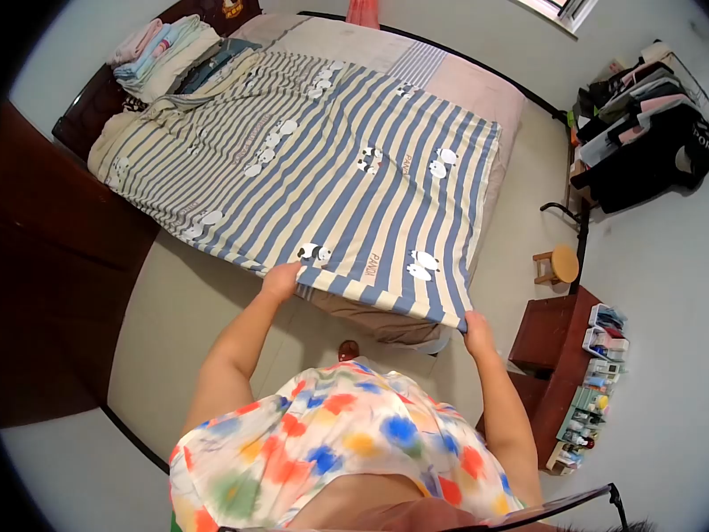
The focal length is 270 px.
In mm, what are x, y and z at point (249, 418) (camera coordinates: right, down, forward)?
(-115, 158, 240)

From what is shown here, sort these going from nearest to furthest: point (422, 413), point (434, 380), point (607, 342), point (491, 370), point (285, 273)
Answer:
point (422, 413) → point (491, 370) → point (285, 273) → point (607, 342) → point (434, 380)

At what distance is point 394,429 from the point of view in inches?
11.04

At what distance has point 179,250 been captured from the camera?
1303mm

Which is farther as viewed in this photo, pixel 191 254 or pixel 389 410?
pixel 191 254

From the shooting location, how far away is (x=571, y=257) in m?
1.22

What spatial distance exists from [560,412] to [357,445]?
49.20 inches

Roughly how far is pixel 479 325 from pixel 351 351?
0.88 m

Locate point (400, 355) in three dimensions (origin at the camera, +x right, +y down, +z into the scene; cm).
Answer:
(25.1, 50.1, 145.5)

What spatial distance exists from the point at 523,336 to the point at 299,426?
4.910ft

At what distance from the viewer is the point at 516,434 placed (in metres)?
0.34

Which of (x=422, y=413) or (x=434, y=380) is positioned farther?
(x=434, y=380)

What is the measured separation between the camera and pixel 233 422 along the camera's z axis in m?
0.22

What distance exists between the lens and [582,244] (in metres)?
1.45

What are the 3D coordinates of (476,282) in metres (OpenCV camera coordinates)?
(0.653, 0.085, 1.361)

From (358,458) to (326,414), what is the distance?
66 mm

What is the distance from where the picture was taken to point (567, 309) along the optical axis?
1024mm

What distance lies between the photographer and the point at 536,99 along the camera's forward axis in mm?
1650

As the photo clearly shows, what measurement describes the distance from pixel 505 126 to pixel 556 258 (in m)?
0.81

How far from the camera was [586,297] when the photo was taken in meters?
0.97

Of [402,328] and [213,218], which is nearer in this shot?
[213,218]

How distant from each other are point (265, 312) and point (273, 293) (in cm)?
5.5

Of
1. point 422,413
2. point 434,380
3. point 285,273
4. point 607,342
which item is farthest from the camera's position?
point 434,380
